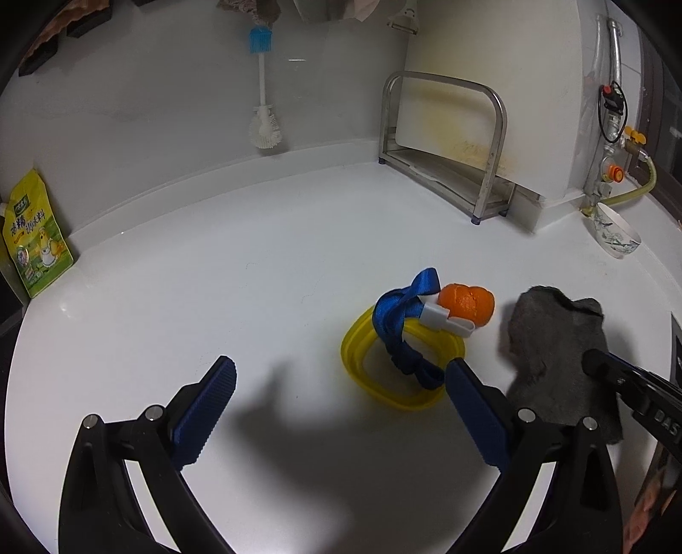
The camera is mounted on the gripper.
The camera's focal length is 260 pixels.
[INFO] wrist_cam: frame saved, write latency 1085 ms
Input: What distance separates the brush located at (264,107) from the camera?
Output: The camera is 28 cm from the brush located at (264,107).
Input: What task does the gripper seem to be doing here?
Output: It seems to be reaching toward a few small items on a counter, perhaps to pick one up or tidy them.
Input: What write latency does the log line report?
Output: 1085 ms
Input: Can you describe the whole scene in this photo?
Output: An open black gripper with blue pads hovers over a white counter holding a yellow ring-shaped item, a twisted blue strip, an orange object and a dark gray cloth. Behind them are a metal rack and a hanging white brush, with a yellow packet at the left. A small patterned bowl and some piping are at the right.
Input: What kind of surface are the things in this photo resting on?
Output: They are resting on a smooth, white countertop set against a wall.
